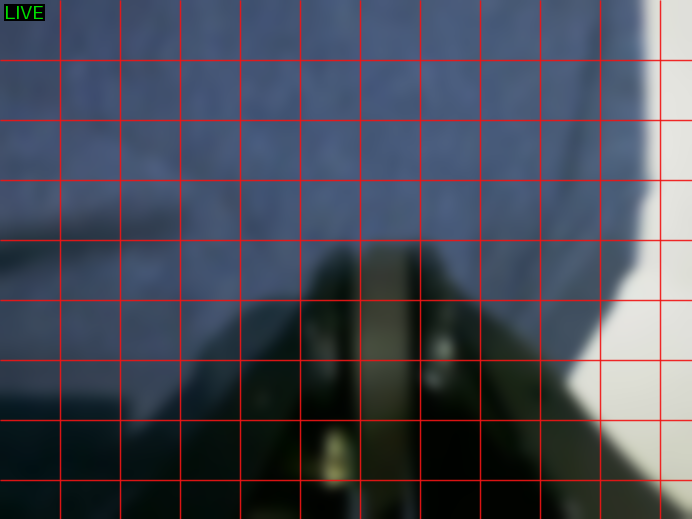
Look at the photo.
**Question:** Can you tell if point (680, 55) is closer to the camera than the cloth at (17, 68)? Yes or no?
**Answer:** no

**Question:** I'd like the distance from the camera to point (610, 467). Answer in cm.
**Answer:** Roughly 6.7 centimetres.

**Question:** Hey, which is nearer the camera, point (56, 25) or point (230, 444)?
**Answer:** It's point (230, 444).

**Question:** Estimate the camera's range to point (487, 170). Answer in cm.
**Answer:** It's roughly 17.3 centimetres from the lens.

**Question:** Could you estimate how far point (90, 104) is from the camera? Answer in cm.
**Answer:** Looks like 14.2 centimetres.

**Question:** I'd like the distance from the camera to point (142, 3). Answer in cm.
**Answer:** 14.5 centimetres.

